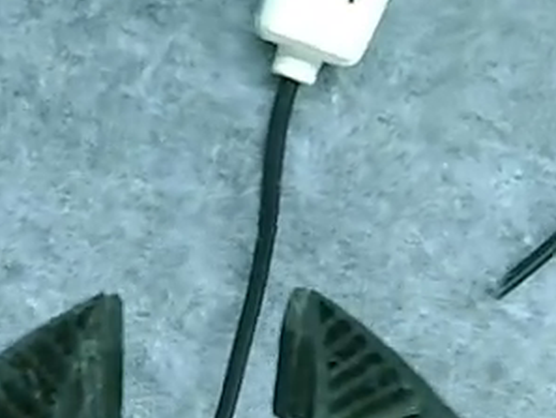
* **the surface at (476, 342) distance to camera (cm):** 24.9
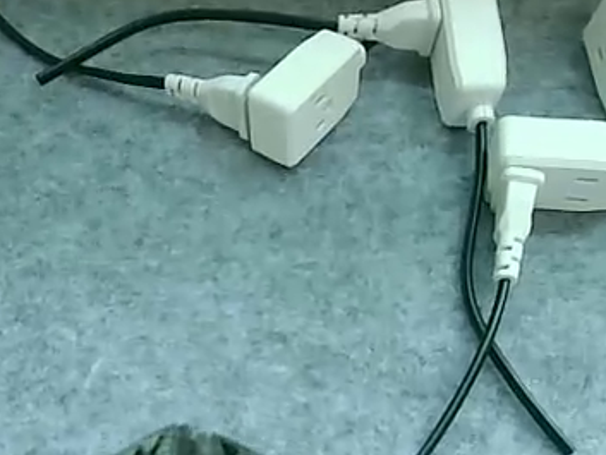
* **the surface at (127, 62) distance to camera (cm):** 32.2
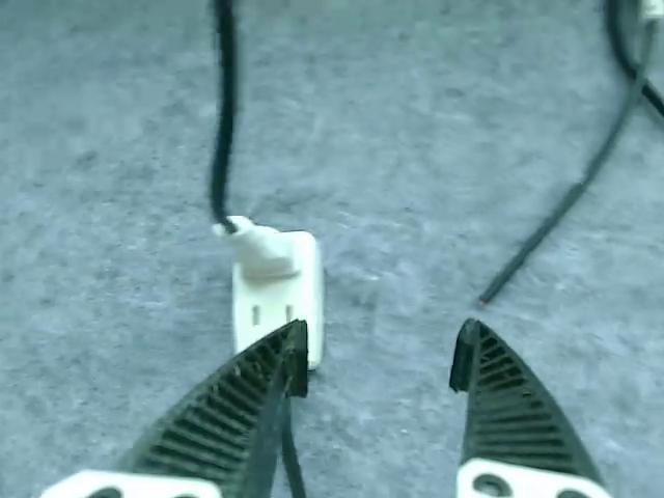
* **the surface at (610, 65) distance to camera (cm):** 19.1
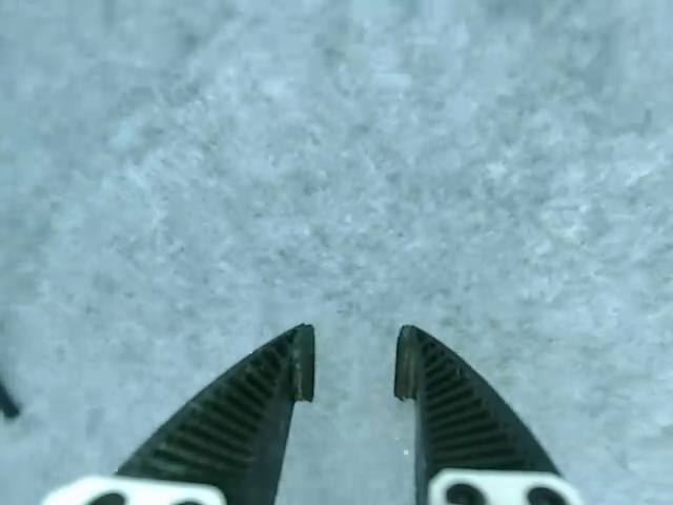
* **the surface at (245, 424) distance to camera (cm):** 9.1
